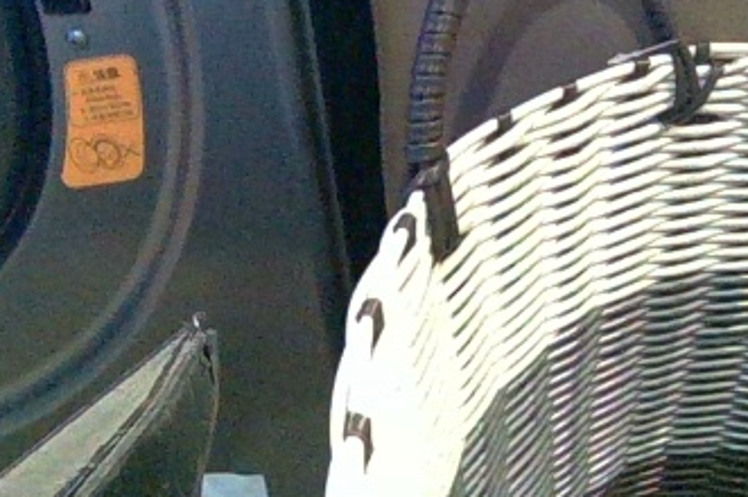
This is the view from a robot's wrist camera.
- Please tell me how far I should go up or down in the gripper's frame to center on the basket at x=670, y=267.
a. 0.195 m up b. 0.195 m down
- b
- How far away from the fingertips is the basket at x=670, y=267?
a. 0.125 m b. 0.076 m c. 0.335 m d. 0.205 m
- c
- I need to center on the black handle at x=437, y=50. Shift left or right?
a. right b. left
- b
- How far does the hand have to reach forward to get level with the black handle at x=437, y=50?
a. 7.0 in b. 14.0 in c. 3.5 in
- a
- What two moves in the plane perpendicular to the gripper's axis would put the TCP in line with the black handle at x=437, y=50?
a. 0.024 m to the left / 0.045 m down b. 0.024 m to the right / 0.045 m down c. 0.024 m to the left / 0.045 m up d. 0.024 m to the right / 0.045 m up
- a
